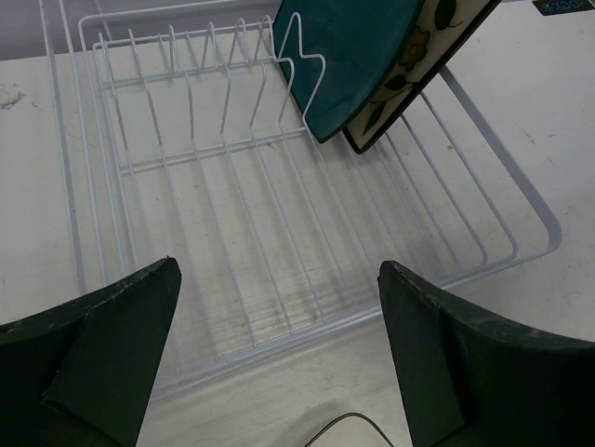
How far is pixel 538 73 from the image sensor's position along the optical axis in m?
0.491

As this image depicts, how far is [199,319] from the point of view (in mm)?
303

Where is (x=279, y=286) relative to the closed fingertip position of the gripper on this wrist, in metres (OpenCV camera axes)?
(-0.004, 0.036, 0.175)

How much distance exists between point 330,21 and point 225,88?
0.447 ft

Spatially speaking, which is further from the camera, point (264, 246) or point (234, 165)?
point (234, 165)

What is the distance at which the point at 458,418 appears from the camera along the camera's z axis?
0.078m

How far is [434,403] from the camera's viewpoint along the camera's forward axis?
3.58 inches

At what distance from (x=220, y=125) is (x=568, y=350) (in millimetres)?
375

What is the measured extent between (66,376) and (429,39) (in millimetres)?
326

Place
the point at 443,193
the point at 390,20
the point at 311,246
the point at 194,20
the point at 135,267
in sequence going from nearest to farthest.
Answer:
the point at 390,20
the point at 135,267
the point at 311,246
the point at 443,193
the point at 194,20

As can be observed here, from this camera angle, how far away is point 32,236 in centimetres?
31.2

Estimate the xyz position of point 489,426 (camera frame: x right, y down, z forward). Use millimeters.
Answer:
(38, 38, 69)

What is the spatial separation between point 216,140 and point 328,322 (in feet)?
0.697

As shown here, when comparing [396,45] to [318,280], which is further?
[318,280]

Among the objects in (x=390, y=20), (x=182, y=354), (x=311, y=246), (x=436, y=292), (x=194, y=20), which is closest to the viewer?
(x=436, y=292)

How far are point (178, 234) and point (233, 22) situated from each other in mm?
278

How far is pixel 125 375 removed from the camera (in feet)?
0.341

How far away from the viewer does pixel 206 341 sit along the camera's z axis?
297 mm

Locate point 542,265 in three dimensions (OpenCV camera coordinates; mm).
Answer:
(259, 40, 371)

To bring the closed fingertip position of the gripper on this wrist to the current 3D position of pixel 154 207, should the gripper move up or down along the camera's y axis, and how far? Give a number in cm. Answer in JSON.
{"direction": "up", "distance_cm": 3.5}

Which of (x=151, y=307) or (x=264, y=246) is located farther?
(x=264, y=246)

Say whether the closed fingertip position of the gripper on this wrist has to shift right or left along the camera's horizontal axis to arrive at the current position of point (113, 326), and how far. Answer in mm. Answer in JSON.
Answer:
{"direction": "left", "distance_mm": 42}

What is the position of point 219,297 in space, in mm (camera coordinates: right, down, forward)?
(-60, 60, 313)

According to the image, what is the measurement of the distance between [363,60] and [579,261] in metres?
0.309

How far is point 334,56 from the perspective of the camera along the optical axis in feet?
1.084

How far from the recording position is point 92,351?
87 mm

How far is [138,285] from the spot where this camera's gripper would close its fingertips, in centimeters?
5.6
